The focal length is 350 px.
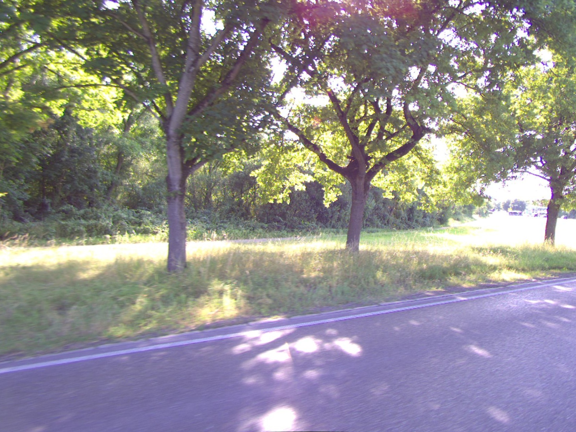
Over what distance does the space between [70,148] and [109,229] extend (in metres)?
6.40

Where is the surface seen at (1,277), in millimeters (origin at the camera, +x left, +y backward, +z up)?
(5874, -7672, -1218)

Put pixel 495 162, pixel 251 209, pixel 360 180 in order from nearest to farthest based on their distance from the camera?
pixel 360 180
pixel 495 162
pixel 251 209

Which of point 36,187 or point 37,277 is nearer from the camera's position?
point 37,277

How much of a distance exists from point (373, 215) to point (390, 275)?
35357 millimetres

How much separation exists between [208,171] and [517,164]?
81.3 feet

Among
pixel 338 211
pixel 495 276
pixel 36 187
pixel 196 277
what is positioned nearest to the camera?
pixel 196 277

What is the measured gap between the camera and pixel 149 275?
7651 millimetres

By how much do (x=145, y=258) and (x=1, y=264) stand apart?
10.6ft

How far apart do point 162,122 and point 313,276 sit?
15.8 feet

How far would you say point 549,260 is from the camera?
12640 millimetres

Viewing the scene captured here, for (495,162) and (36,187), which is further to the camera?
(36,187)

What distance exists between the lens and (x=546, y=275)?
978cm

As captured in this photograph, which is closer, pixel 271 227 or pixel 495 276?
pixel 495 276

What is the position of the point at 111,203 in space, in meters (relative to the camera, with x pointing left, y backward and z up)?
(11.94, -24.80, 0.81)

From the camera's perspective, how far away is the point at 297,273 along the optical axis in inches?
329

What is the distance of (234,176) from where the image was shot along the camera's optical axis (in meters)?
29.7

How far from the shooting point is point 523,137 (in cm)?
1780

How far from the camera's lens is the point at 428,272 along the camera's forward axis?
946cm

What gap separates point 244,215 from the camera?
30.8 meters

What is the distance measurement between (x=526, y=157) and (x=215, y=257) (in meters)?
20.5

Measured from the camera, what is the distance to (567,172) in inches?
750

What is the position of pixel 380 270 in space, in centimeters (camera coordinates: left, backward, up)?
(-244, -917, -138)
